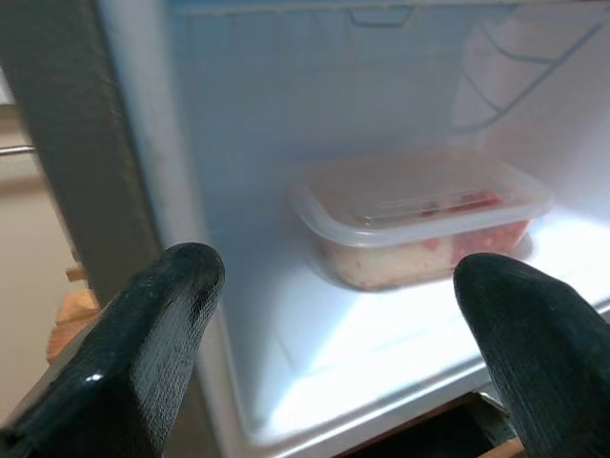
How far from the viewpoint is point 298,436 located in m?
0.20

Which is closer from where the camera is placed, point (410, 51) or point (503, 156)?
point (410, 51)

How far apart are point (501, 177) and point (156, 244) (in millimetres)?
292

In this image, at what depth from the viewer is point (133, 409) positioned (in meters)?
0.06

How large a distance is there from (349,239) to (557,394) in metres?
0.19

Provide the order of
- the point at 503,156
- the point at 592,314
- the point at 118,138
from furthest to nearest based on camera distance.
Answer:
1. the point at 503,156
2. the point at 118,138
3. the point at 592,314

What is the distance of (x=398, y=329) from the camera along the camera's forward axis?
0.849 ft

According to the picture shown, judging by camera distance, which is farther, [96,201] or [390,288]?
[390,288]

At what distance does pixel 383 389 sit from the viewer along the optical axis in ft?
0.73

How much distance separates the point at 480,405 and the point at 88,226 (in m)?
0.26

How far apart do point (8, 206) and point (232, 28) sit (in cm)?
40.5

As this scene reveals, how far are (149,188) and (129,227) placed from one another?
1.3cm

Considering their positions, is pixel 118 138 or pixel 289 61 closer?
pixel 118 138

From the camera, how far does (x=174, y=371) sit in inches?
2.93

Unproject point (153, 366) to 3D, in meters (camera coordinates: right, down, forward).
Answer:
(-0.026, 0.023, 0.065)

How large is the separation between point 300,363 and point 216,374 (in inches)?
3.49

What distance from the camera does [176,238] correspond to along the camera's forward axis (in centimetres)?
11.8

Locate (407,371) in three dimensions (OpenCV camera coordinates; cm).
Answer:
(5.9, 8.5, 23.1)

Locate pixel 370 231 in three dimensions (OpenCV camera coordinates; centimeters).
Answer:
(4.1, 0.1, 25.4)

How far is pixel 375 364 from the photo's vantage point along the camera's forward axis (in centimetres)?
23.5

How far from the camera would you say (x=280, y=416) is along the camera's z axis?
0.21 metres

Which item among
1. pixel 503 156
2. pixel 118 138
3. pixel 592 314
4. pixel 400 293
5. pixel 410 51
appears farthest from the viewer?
pixel 503 156

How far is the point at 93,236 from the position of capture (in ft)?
0.35
